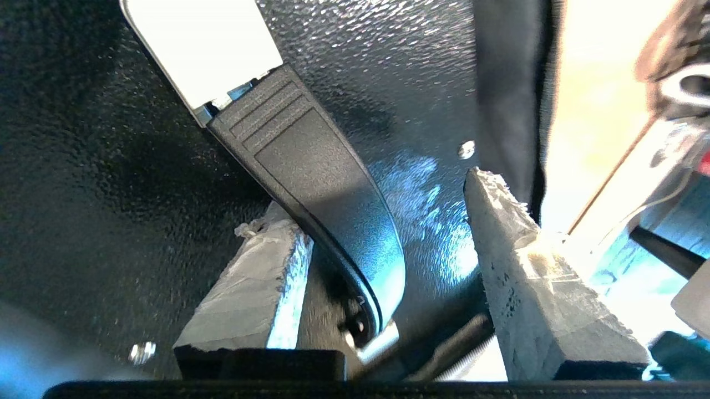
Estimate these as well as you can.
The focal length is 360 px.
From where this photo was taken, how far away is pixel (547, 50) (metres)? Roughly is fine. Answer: I'd estimate 0.31 metres.
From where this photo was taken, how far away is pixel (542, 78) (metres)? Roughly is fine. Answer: I'd estimate 0.32 metres.
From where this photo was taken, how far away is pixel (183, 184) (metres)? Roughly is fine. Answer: I'd estimate 0.23 metres.
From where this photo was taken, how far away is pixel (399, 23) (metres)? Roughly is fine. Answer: I'd estimate 0.24 metres.
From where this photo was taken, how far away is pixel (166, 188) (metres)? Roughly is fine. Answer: I'd estimate 0.22 metres.
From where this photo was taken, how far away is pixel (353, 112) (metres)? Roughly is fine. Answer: I'd estimate 0.26 metres.
